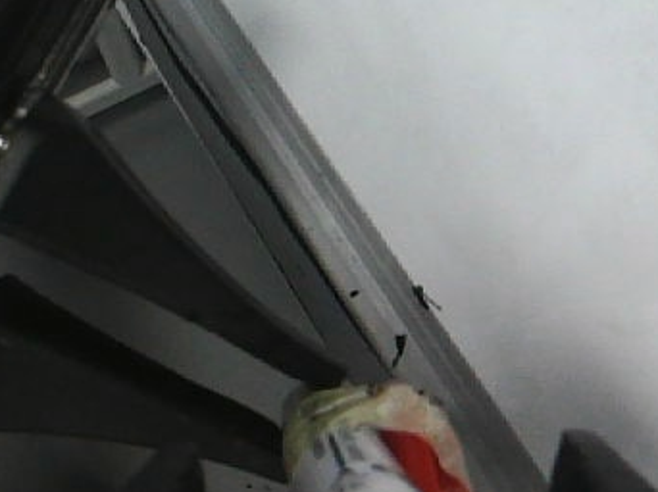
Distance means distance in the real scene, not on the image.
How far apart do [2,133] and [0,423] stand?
4.9 cm

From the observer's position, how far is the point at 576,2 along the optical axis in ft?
0.682

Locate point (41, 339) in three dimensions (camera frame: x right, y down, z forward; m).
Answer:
(-0.047, 0.015, 0.159)

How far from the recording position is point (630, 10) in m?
0.200

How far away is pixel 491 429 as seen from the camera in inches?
9.14

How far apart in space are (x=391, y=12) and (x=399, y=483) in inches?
5.77

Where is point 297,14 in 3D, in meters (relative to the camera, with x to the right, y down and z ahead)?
(-0.009, -0.065, 0.265)

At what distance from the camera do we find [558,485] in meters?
0.108

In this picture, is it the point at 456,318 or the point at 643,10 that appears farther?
the point at 456,318

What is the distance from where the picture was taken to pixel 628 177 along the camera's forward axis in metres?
0.204

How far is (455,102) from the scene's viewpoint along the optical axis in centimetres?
23.2

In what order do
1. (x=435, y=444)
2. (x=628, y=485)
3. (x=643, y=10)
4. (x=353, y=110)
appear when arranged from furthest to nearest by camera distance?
(x=353, y=110) → (x=643, y=10) → (x=435, y=444) → (x=628, y=485)

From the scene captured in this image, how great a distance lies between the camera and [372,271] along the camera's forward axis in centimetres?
25.2

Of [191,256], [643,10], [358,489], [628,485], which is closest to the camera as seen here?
[628,485]

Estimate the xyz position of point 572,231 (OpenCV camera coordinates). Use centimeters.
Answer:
(5.6, -0.3, 21.5)

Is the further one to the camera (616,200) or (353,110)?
(353,110)

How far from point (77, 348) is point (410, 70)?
118 mm

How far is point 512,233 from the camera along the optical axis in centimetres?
22.5

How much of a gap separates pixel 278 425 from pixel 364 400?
0.090 ft

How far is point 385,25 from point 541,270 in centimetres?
7.6

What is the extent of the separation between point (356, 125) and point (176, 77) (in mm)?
78

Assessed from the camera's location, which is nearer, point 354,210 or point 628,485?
point 628,485

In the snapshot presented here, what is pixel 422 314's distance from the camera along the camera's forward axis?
0.244m
